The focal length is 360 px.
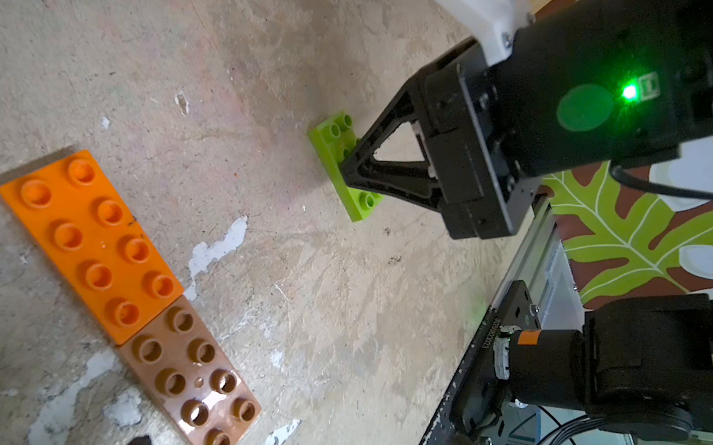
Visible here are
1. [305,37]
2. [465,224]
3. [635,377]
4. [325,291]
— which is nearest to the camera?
[465,224]

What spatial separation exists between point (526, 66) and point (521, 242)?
37.5 cm

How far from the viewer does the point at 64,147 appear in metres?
0.127

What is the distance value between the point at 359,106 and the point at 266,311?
16.3cm

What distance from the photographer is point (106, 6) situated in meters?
0.150

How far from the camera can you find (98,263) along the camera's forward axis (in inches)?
4.66

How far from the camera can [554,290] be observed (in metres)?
0.546

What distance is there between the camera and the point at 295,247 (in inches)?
8.07

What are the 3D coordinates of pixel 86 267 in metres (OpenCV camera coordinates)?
(-0.097, 0.015, 0.115)

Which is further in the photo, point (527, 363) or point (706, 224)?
point (706, 224)

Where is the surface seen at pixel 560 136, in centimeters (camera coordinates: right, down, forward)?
(7.2, -2.8, 14.6)

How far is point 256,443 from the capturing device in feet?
0.533

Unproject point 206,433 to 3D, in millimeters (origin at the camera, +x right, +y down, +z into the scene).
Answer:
(-62, 82, 136)

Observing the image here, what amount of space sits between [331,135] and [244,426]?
16.4cm

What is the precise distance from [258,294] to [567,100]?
5.84 inches

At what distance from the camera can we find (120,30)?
6.00 inches

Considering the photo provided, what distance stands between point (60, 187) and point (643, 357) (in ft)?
1.165

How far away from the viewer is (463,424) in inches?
11.50

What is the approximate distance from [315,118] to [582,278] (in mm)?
547

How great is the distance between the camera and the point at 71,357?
114 millimetres

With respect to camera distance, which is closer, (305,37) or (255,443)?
(255,443)

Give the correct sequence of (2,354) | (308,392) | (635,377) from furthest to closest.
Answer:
1. (635,377)
2. (308,392)
3. (2,354)

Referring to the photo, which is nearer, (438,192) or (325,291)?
(438,192)
